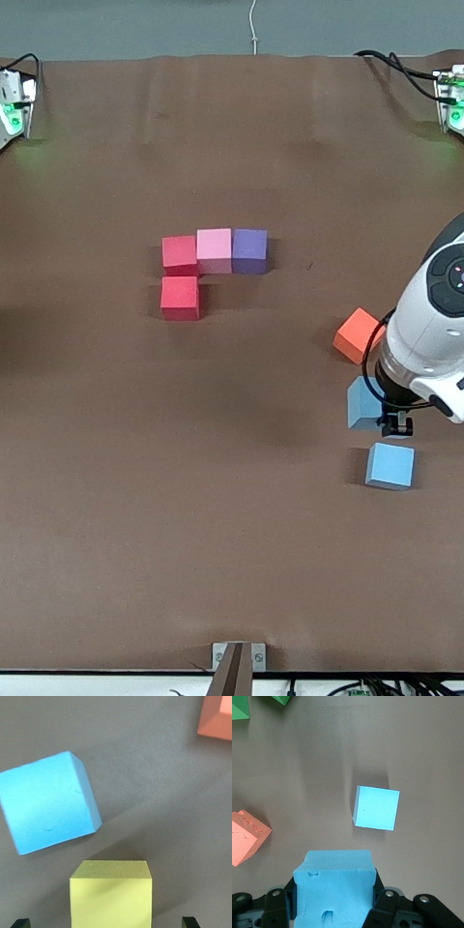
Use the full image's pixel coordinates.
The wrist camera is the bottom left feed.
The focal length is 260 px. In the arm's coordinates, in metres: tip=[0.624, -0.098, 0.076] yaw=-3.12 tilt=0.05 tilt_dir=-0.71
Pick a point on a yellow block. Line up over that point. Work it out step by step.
Yellow block: pixel (110, 908)
Going straight down, the gripper lands at: (109, 907)
Error right in the image ~ 0.000 m
Error up in the image ~ -0.001 m
Image right, in the arm's axes = (cos(yaw), sin(yaw)) = (cos(-3.12), sin(-3.12)) = (-1.000, -0.022)
Image up, in the arm's axes = (-sin(yaw), cos(yaw)) = (0.022, -1.000)
Move = error right * image right + error up * image up = 0.000 * (-1.000, -0.022) + (-0.001) * (0.022, -1.000) = (0.000, 0.001) m
New position = tip + move = (0.624, -0.098) + (0.000, 0.001) = (0.624, -0.097) m
Length of the move = sqrt(0.000**2 + 0.001**2) = 0.001 m
Lined up already (within 0.02 m)? 0.001 < 0.02, so yes
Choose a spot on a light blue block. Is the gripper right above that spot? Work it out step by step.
Light blue block: pixel (46, 802)
Going straight down, the gripper lands at: (109, 907)
Error right in the image ~ -0.044 m
Error up in the image ~ 0.078 m
Image right, in the arm's axes = (cos(yaw), sin(yaw)) = (cos(-3.12), sin(-3.12)) = (-1.000, -0.022)
Image up, in the arm's axes = (-sin(yaw), cos(yaw)) = (0.022, -1.000)
Move = error right * image right + error up * image up = -0.044 * (-1.000, -0.022) + 0.078 * (0.022, -1.000) = (0.046, -0.077) m
New position = tip + move = (0.624, -0.098) + (0.046, -0.077) = (0.670, -0.175) m
Length of the move = sqrt(0.046**2 + (-0.077)**2) = 0.090 m
Lined up (within 0.02 m)? 0.090 >= 0.02, so no
